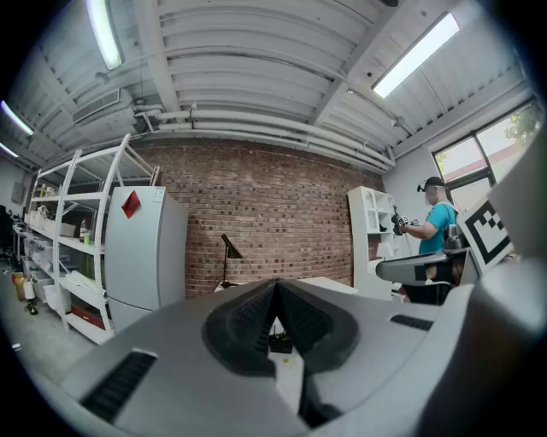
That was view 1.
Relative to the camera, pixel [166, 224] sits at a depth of 2.4 feet.
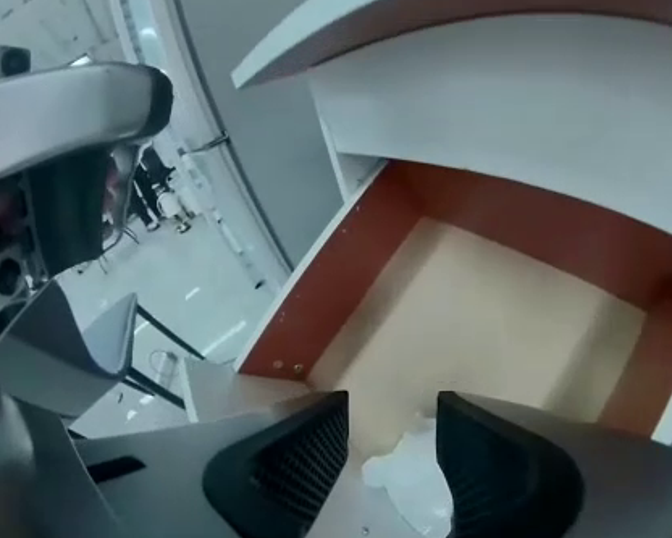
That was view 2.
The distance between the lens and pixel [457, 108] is 0.3 feet.
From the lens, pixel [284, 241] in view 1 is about 4.8 feet away.
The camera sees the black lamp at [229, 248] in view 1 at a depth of 3.7 feet.
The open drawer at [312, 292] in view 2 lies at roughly 0.8 feet from the camera.
